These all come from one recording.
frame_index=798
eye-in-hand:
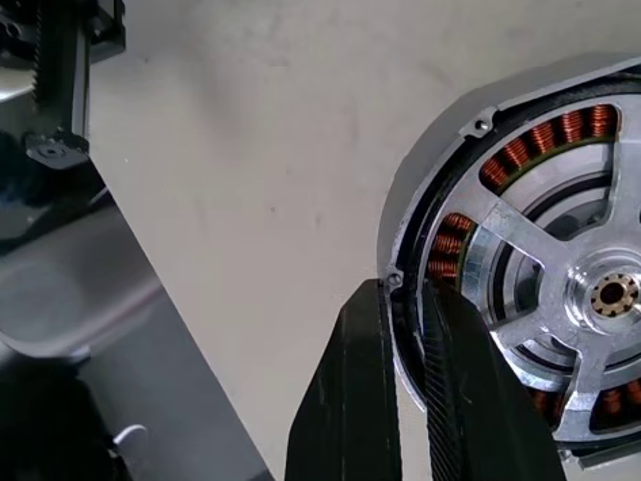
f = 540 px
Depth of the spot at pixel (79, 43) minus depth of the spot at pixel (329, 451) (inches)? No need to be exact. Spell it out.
Three inches.
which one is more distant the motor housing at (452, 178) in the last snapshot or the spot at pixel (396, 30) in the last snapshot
The spot at pixel (396, 30) in the last snapshot.
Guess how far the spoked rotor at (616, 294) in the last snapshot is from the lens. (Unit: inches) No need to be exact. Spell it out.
Four inches.
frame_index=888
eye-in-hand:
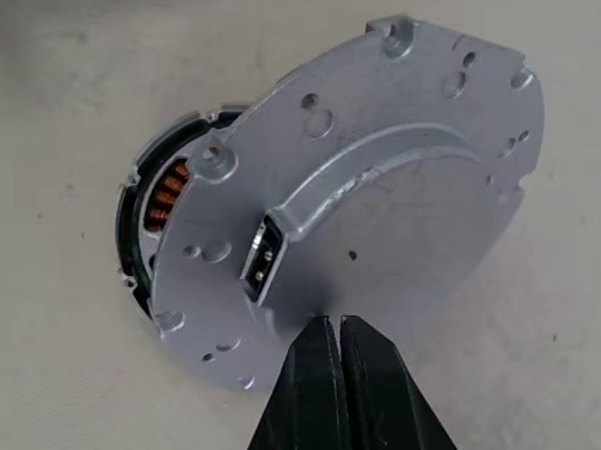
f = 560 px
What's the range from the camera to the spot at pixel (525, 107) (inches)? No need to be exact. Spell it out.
Four inches.
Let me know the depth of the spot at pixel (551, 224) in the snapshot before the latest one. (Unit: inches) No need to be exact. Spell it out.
Four inches.
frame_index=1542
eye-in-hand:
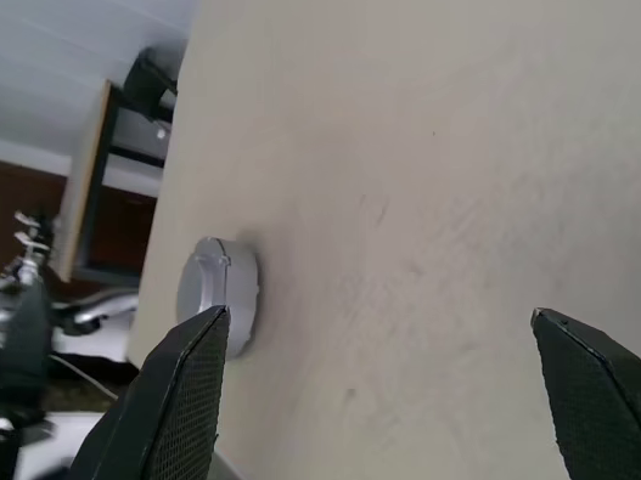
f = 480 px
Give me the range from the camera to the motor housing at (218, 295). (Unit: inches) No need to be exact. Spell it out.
Thirteen inches.
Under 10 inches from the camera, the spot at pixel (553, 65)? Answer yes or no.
Yes.
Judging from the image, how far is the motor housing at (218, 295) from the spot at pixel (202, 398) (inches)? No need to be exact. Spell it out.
Ten inches.
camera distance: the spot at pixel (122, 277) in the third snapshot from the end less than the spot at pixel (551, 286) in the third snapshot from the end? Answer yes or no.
No.
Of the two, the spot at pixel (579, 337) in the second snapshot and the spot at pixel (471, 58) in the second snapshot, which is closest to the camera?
The spot at pixel (471, 58) in the second snapshot.
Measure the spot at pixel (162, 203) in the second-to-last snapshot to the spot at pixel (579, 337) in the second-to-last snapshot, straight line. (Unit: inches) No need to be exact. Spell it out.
Six inches.
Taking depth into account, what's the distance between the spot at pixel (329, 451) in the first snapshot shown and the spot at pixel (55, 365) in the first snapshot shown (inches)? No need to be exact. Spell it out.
Fifteen inches.
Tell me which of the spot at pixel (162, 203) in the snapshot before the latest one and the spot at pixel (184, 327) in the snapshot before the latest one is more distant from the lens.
The spot at pixel (162, 203) in the snapshot before the latest one.
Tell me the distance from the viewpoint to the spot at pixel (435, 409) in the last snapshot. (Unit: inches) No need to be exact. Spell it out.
Seven inches.
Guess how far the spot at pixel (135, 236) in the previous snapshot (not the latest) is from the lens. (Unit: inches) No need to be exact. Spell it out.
Six inches.
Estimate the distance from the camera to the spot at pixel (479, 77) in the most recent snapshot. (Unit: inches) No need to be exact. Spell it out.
Eight inches.
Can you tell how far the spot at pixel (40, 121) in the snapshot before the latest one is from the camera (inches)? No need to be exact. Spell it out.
Eight inches.
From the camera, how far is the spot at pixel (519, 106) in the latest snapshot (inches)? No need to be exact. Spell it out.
Seven inches.
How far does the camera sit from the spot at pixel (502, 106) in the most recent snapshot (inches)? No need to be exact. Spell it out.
Seven inches.
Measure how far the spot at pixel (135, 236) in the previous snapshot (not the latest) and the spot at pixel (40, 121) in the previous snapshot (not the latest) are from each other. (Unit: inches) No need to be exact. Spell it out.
Three inches.
